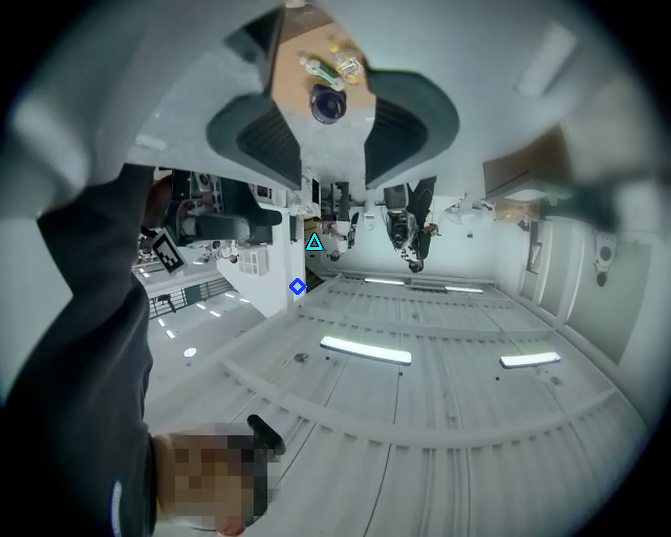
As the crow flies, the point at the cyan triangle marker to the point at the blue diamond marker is 2.41 m.
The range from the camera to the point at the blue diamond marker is 3.73 m.
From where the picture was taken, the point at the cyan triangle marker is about 5.69 m away.
